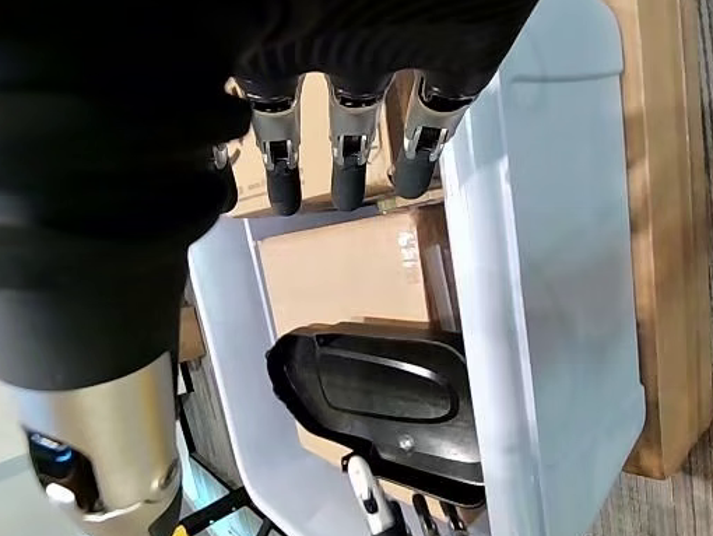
<question>Would you say the point at (462, 475) is behind the point at (308, 51), depth-wise, from the camera's view? (yes/no)</question>
<answer>yes</answer>
<question>Is the point at (429, 475) more distant from the camera than 600 mm? (yes/no)</question>
<answer>no</answer>
<question>For this image, determine the depth of the point at (153, 381).</question>
<answer>66 mm</answer>
<question>Is the point at (699, 235) or the point at (67, 435) the nearer one?</question>
<answer>the point at (67, 435)</answer>
<question>What is the Euclidean distance between the point at (153, 381) and the point at (699, 235)?</question>
<answer>568 mm</answer>
<question>What's the distance from my viewpoint to the point at (137, 507)?</question>
<answer>72 mm</answer>
